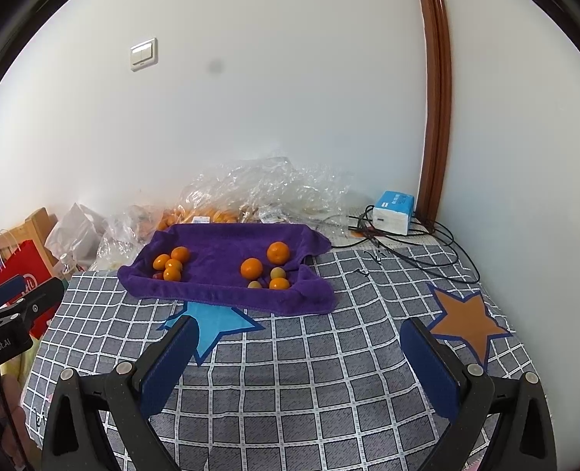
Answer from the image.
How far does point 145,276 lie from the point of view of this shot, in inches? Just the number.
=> 15.8
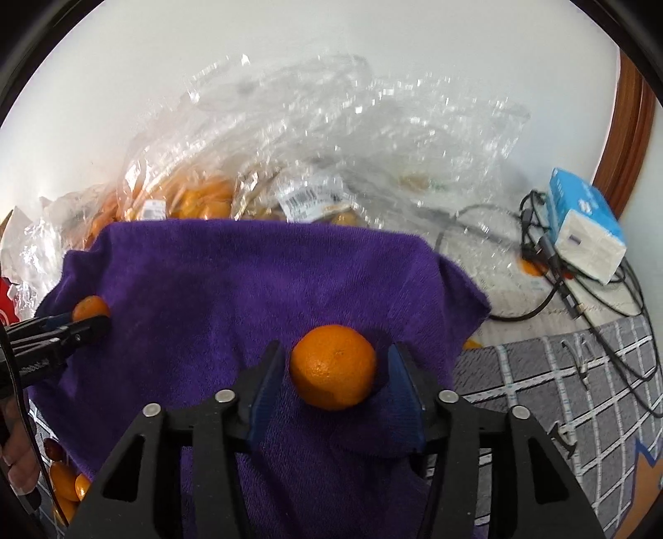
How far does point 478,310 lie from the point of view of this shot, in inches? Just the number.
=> 5.9
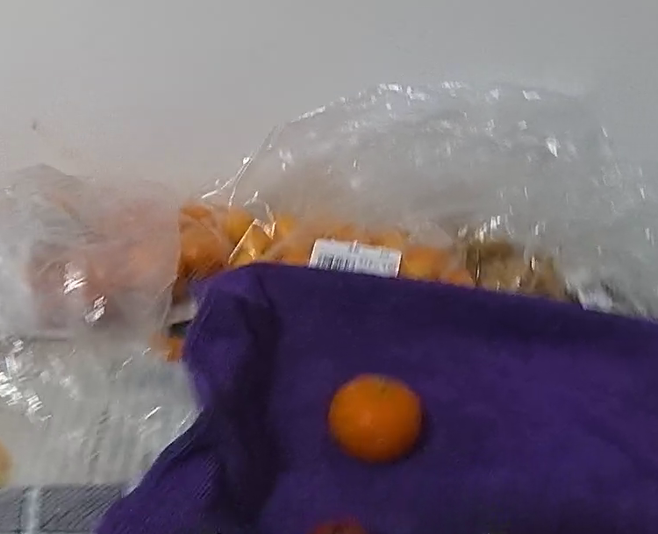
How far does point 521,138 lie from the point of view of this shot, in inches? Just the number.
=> 12.9
